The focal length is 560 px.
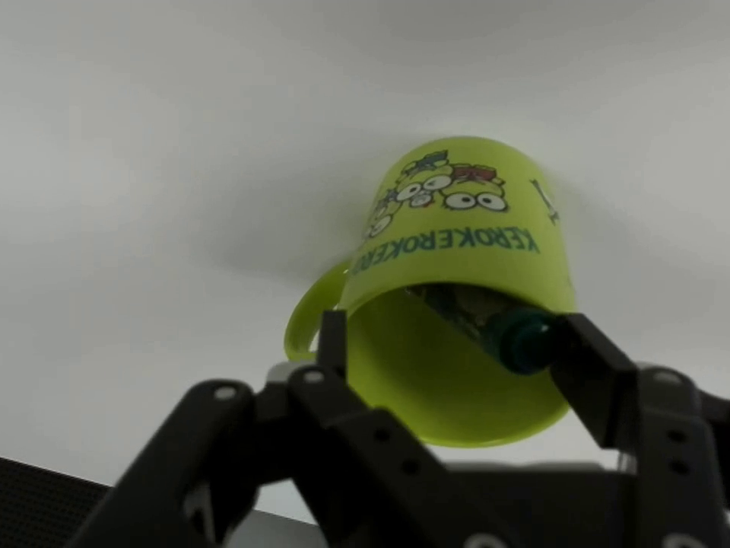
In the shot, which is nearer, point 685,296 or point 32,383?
point 685,296

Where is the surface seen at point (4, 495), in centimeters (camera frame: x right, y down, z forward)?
(-50.7, 31.1, 77.1)

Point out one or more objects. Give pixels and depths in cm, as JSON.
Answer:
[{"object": "dark green-black marker", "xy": [490, 323], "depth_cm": 17.2}]

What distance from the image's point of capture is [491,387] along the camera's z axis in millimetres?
210

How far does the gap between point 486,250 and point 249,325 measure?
19.6cm

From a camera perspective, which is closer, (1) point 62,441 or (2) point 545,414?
(2) point 545,414

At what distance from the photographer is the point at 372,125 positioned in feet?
0.78

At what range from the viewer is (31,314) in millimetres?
360

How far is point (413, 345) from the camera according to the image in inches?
9.12

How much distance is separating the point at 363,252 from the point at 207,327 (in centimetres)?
17.4

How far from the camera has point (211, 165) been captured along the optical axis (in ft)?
0.86

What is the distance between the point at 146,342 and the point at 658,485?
332 mm

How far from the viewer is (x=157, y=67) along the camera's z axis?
0.24m

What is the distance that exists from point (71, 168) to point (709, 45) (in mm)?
280

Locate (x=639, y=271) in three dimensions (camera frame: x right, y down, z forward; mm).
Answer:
(127, -1, 263)

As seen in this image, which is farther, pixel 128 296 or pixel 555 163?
pixel 128 296

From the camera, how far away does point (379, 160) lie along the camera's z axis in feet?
0.81

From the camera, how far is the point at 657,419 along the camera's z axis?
0.10 meters
